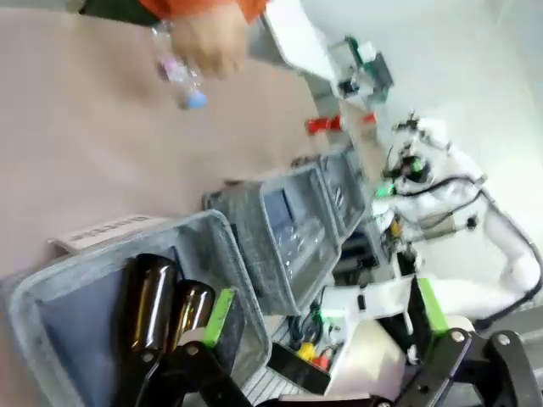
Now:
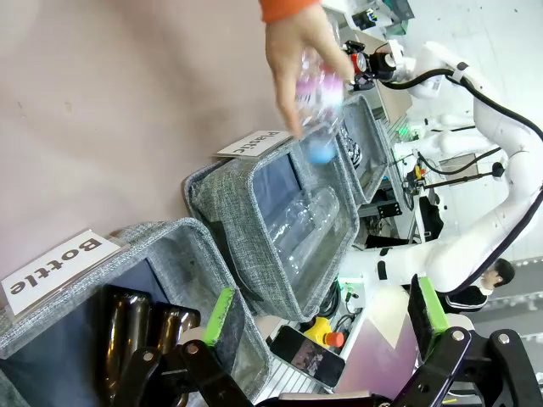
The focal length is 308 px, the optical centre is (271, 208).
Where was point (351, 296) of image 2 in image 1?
[333, 329]
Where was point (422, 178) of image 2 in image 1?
[400, 235]
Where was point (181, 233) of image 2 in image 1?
[206, 223]
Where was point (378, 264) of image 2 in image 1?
[358, 297]
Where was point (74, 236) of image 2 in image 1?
[120, 218]
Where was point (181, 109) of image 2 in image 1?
[203, 141]
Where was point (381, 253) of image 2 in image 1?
[361, 286]
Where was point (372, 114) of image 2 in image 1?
[352, 165]
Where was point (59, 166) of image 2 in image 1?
[114, 163]
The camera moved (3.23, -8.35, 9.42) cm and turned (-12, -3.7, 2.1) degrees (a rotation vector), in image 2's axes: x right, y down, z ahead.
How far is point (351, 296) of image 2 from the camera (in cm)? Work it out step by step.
Same point in image 1: (333, 329)
Lens distortion: too large to triangulate
Depth ~ 91.6 cm
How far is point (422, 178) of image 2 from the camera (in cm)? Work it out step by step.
Same point in image 1: (400, 235)
Lens distortion: too large to triangulate
Depth ~ 206.0 cm
